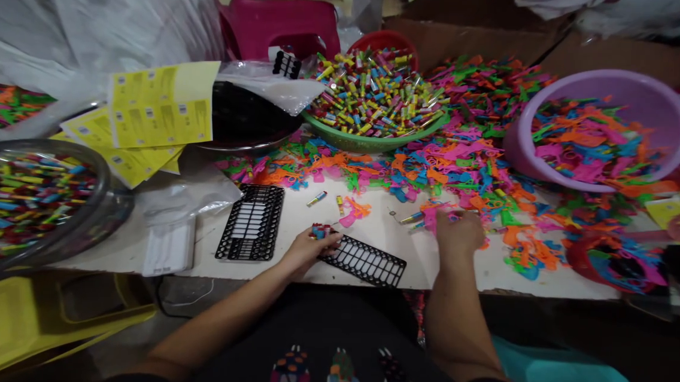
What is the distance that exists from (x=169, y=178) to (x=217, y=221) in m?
0.201

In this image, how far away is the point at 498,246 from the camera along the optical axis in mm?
435

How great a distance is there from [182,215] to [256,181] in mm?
173

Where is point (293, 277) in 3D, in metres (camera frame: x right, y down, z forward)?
(-0.075, 0.185, 0.293)

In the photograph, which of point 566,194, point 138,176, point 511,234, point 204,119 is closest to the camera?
point 204,119

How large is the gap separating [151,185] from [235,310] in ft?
1.395

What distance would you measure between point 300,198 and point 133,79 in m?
0.446

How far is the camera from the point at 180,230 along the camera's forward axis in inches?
13.94

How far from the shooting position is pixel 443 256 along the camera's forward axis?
303mm

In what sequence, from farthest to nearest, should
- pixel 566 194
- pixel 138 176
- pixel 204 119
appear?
pixel 566 194
pixel 138 176
pixel 204 119

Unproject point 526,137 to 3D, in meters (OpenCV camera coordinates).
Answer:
(0.395, -0.150, 0.421)

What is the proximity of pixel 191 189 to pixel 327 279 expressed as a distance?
39.7cm

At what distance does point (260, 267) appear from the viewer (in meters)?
0.356

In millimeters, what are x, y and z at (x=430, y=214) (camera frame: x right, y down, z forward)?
(199, 70, 421)

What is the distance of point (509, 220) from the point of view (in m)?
0.467

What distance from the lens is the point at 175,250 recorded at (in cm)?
33.3

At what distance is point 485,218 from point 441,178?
6.31 inches

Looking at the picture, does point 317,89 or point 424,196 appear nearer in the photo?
point 317,89

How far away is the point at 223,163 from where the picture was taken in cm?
45.5

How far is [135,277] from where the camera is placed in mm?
805

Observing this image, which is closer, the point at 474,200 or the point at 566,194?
the point at 474,200

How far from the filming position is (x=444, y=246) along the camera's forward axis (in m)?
0.308

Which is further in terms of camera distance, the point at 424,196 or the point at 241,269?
the point at 424,196
